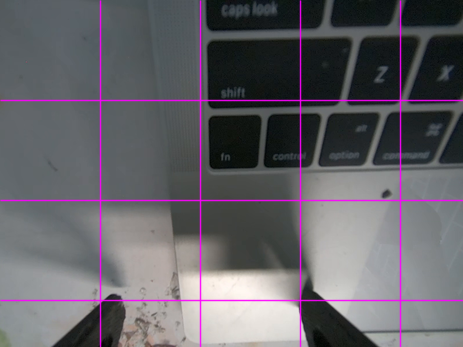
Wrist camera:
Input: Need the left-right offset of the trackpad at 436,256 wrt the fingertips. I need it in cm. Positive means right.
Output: +9.8
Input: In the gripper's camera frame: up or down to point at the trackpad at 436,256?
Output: up
